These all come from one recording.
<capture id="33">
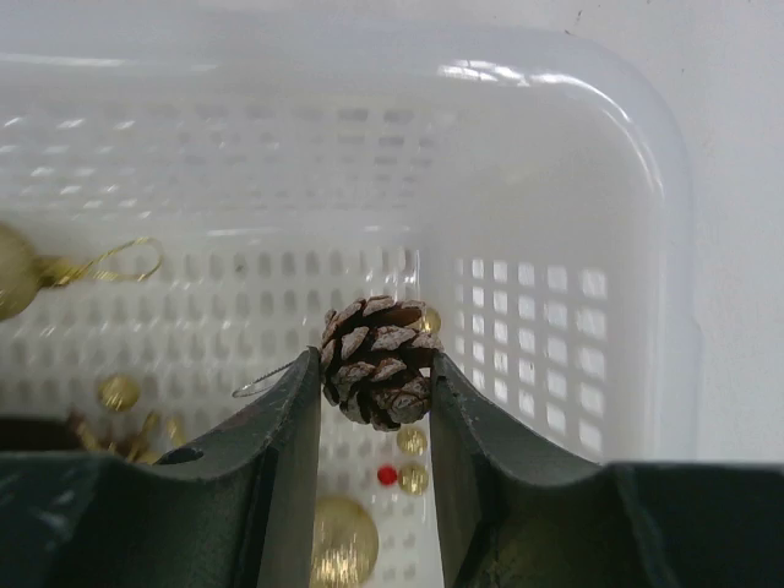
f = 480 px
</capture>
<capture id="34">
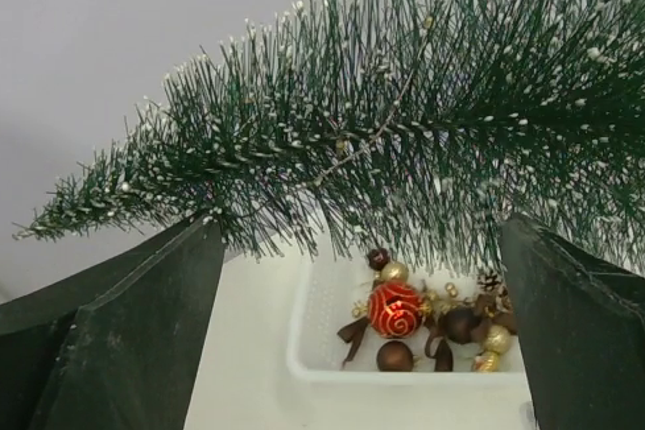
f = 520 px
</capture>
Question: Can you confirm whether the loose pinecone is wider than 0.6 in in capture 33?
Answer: Yes.

